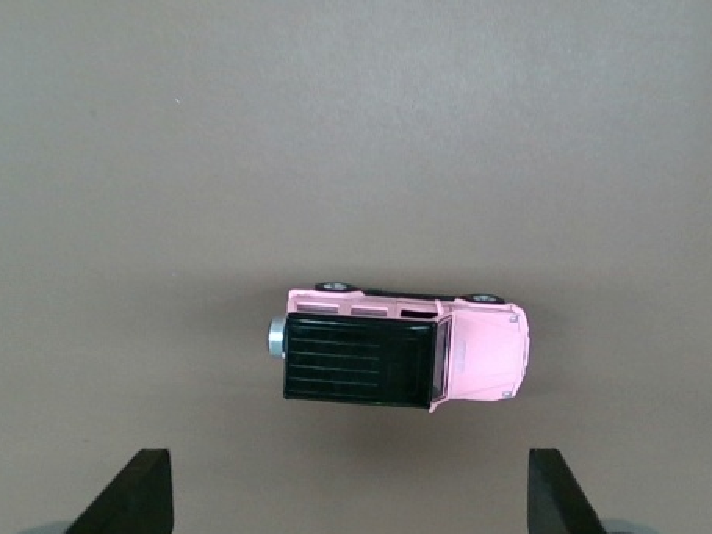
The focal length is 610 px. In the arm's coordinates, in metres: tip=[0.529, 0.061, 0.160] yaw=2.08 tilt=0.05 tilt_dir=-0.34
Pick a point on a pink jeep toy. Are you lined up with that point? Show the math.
Pink jeep toy: pixel (351, 343)
Spot straight below the gripper: (378, 333)
Offset right in the picture ≈ -0.013 m
Offset up in the picture ≈ -0.005 m
Picture right, in the arm's axes = (cos(yaw), sin(yaw)) = (cos(2.08), sin(2.08)) = (-0.487, 0.873)
Picture up, in the arm's axes = (-sin(yaw), cos(yaw)) = (-0.873, -0.487)
Move = offset right * picture right + offset up * picture up = -0.013 * (-0.487, 0.873) + (-0.005) * (-0.873, -0.487) = (0.011, -0.009) m
Goal = tip + move = (0.529, 0.061) + (0.011, -0.009) = (0.540, 0.052) m
Length of the move = sqrt(0.011^2 + (-0.009)^2) = 0.014 m
Lined up (within 0.02 m)? 0.014 < 0.02, so yes
